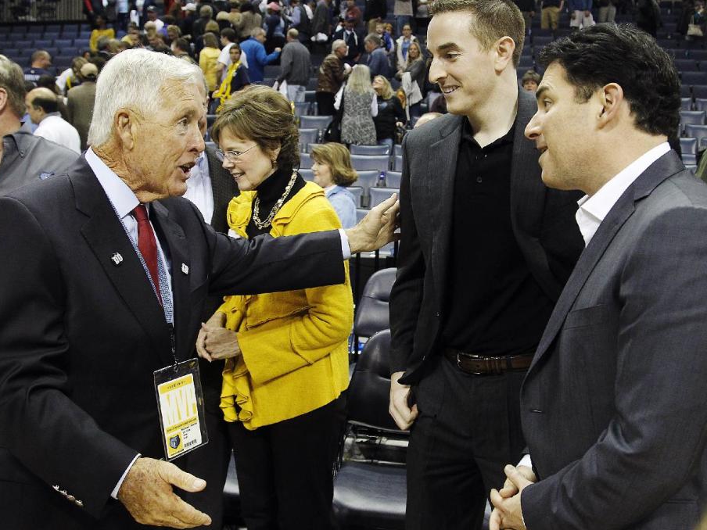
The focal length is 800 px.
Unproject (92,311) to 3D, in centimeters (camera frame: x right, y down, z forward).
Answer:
(-51, 9, 157)

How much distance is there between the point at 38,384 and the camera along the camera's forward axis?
4.97ft

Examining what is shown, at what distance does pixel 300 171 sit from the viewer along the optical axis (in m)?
7.86

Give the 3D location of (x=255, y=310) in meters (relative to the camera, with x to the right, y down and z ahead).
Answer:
(-0.30, 0.14, 2.48)

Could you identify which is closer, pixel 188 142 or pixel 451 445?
pixel 188 142

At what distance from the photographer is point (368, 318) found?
145 inches

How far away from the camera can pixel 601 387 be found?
4.45 ft

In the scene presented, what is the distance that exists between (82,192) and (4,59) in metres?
1.45

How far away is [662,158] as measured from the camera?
54.4 inches

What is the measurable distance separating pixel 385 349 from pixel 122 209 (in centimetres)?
159

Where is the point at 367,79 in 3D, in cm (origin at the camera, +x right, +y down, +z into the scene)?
(16, -212, 911)

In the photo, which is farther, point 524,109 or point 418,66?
point 418,66

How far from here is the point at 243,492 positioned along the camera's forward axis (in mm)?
2585

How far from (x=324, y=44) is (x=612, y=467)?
13306 millimetres

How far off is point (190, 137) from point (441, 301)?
75cm

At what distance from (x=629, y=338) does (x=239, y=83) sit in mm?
8676

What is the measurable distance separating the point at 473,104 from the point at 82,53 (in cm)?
1386

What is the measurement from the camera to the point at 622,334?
1281 millimetres

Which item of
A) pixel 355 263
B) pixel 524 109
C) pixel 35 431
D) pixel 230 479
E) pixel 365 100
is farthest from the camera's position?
pixel 365 100

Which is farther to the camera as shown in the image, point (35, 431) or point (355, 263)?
point (355, 263)

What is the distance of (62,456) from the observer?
1531 millimetres

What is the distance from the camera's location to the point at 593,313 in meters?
1.34

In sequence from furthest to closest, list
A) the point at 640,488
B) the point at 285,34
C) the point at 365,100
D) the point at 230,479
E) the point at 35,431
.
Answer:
the point at 285,34 > the point at 365,100 > the point at 230,479 > the point at 35,431 > the point at 640,488
